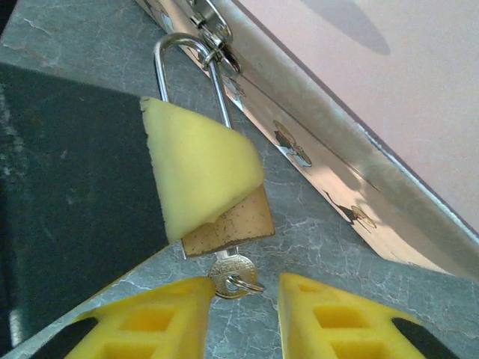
### What 3D move, in the hand's own frame, puts the fingertips on the padlock @ (x=238, y=223)? (Unit: inches)
0.1 to the left, 0.8 up, 0.2 forward

### distance gripper fingertips→the key @ (x=232, y=274)? (Unit: inches)
0.2

